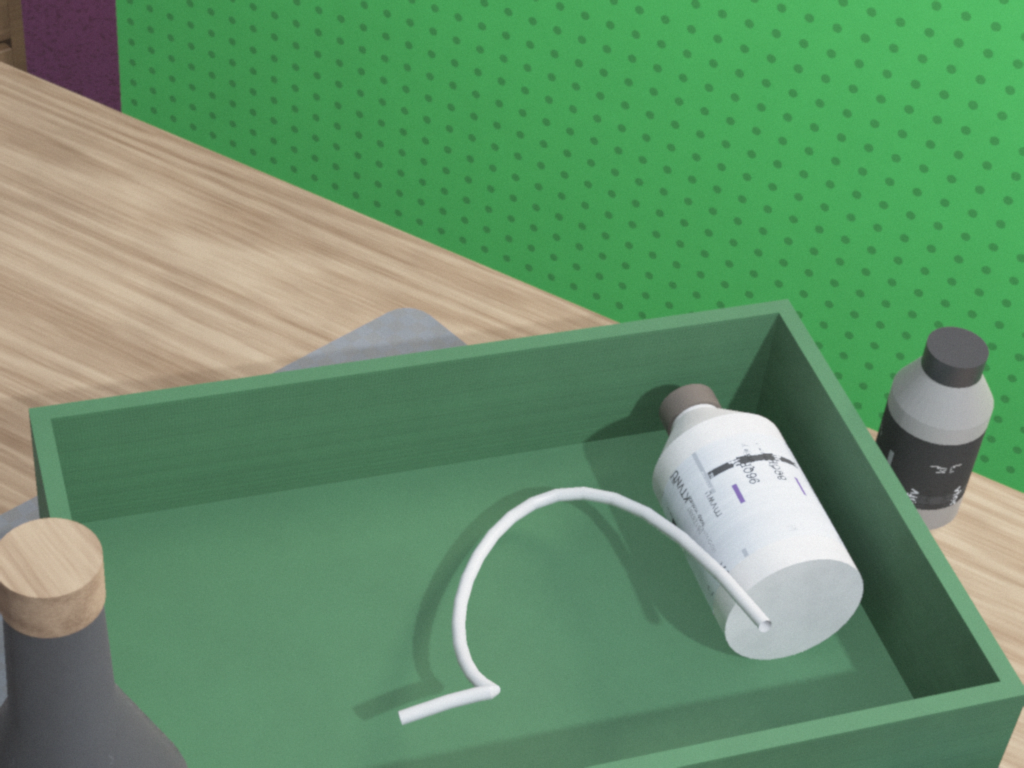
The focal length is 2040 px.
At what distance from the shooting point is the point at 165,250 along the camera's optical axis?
1.14 metres

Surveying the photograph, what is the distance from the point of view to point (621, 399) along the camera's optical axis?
3.404 ft

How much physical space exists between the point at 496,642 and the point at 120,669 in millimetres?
172

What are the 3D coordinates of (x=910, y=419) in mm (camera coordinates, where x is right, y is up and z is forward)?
(193, -17, 989)

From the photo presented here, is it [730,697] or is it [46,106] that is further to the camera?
[46,106]

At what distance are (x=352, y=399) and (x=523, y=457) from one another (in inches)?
4.19

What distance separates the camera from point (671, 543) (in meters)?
1.00

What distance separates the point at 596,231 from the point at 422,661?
0.55m

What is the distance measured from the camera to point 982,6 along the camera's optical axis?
1.18 metres

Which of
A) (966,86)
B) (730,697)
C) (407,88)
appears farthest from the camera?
(407,88)

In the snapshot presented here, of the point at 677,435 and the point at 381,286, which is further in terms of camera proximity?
the point at 381,286

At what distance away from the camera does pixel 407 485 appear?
1.02 m

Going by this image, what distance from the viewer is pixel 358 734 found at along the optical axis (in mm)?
903

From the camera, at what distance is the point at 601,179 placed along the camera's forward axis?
1.40 metres

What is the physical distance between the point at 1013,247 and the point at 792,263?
0.509 ft

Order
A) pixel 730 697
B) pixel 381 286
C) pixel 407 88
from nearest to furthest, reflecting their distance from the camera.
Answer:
pixel 730 697 < pixel 381 286 < pixel 407 88

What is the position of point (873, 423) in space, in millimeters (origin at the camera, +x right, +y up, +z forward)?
(249, -27, 1405)

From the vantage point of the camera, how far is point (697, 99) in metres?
1.32

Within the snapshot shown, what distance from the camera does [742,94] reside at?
4.266ft

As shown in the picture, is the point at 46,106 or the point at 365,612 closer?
the point at 365,612

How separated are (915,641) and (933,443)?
0.348 feet

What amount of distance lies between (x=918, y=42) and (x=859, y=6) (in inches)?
1.63

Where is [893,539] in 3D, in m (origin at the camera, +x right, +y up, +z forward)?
(0.176, -0.072, 0.942)
